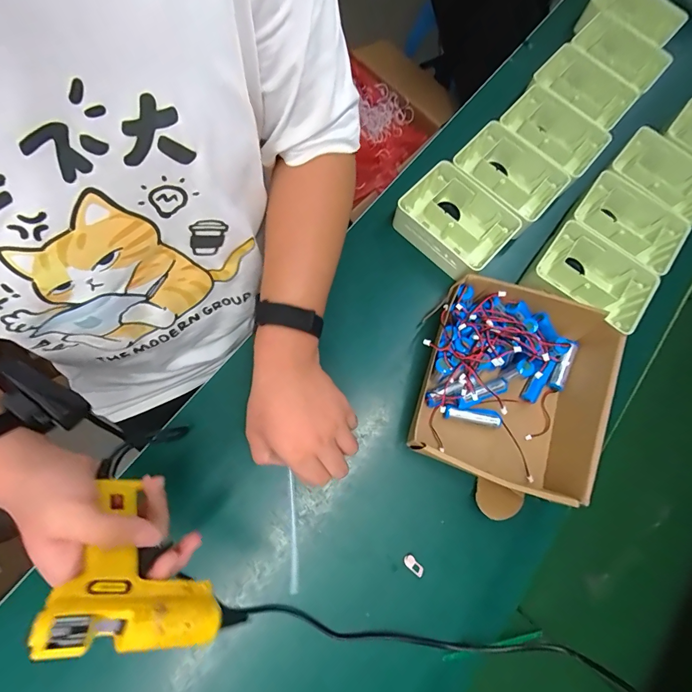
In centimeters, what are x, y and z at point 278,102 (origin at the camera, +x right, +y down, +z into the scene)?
(-5.6, -20.1, 30.3)

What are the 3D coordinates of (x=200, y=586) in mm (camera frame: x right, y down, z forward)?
(-116, 193, 295)

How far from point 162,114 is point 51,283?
14.4 cm

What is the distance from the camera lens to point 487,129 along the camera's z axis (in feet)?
1.743

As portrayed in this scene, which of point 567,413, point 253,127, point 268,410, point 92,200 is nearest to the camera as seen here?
point 92,200

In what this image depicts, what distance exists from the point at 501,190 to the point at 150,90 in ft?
1.542

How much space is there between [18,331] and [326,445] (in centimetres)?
27.2

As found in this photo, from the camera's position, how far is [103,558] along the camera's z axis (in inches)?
10.76

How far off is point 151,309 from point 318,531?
0.298 meters

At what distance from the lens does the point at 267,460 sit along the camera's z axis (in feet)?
1.322

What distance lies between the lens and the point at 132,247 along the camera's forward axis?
29.4 cm

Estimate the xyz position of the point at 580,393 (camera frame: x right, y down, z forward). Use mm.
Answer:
(293, 59, 461)

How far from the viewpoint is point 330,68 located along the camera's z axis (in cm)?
30.1

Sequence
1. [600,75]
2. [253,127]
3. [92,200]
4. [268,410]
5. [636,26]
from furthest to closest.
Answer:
[636,26]
[600,75]
[268,410]
[253,127]
[92,200]

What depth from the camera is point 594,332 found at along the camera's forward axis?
0.449 metres

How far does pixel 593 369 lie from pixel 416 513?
11.06 inches

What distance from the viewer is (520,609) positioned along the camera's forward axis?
0.421 meters

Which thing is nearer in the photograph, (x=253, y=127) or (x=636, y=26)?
(x=253, y=127)

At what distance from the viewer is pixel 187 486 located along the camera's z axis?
436 millimetres

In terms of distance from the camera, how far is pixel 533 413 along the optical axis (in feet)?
1.520

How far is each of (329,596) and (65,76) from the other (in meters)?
0.480

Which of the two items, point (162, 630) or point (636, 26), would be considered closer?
point (162, 630)
